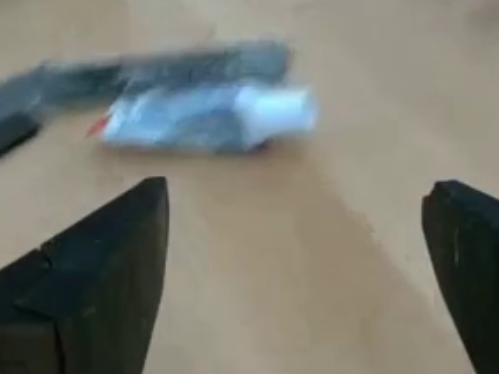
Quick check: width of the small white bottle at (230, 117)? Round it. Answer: ~3cm
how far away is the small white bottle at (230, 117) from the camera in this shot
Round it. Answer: ~23cm
